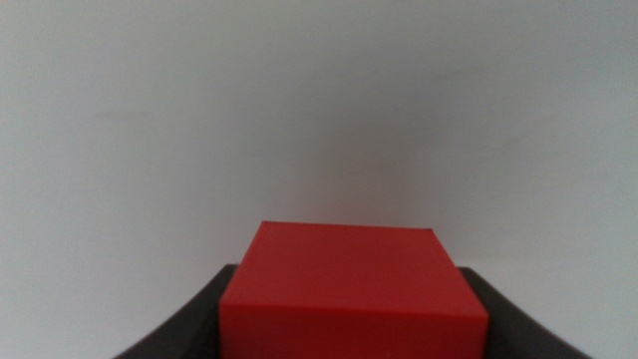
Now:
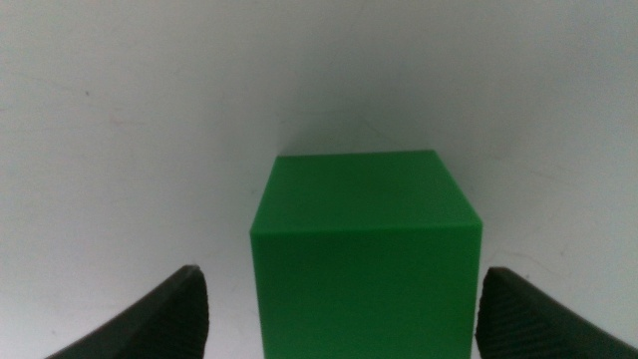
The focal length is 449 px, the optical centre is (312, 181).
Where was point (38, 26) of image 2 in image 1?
[629, 337]
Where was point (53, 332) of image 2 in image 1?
out of view
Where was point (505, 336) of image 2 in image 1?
on the gripper
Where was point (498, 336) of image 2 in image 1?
on the gripper
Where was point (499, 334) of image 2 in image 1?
on the gripper
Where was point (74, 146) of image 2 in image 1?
out of view
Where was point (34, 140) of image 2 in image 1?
out of view
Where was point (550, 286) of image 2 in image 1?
out of view
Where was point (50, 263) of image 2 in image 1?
out of view
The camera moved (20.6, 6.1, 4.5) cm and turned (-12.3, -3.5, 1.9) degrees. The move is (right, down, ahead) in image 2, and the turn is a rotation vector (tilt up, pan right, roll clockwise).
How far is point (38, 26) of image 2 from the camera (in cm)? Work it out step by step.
Same point in image 1: (629, 337)
Lens distortion: small
With the camera's turn undone = (629, 337) rotated by (12.3, 3.5, -1.9) degrees = (659, 229)
Parallax in x = 659 - 38 = 621 px
Pixels from centre = 659 - 312 = 347 px
Depth = (focal length · move right - pixels from centre · move ahead) / parallax = (449 · 20.6 - 347 · 4.5) / 621 = (9249.4 - 1561.5) / 621 = 7687.9 / 621 = 12.4 cm
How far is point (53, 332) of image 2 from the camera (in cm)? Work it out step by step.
Same point in image 1: out of view, so can't triangulate
Estimated depth ≈ 16.1 cm
